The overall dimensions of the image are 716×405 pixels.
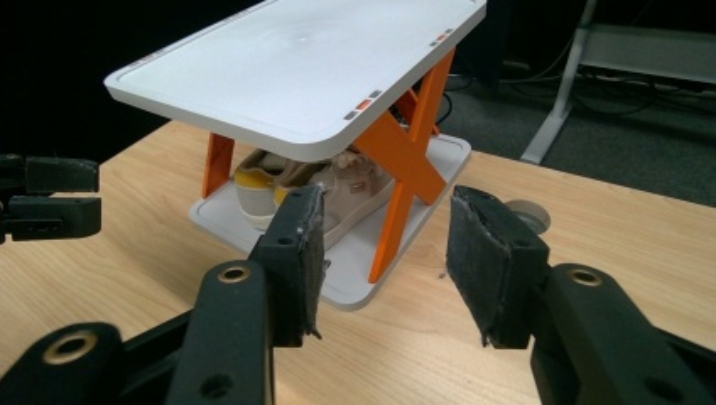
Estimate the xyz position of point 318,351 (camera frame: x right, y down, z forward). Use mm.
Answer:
(-31, 119, 290)

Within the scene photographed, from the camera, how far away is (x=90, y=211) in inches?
8.31

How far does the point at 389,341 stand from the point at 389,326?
13 mm

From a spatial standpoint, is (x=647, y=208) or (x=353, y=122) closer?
(x=353, y=122)

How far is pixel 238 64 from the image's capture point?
294 mm

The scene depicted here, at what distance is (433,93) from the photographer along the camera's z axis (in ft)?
0.933

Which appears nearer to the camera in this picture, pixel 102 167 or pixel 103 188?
pixel 103 188

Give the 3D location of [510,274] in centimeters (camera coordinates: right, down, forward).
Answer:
(3.1, 1.5, 7.5)

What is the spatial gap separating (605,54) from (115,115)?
160.5cm

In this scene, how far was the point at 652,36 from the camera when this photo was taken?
1.206 metres

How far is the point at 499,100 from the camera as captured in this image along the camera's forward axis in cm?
169.0

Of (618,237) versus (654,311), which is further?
(618,237)

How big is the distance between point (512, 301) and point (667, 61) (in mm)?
1604

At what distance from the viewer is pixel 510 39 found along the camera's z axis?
178.9cm

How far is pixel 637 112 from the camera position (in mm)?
1516

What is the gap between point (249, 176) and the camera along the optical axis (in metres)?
0.345

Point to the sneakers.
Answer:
(296,181)

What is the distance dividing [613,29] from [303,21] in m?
1.365
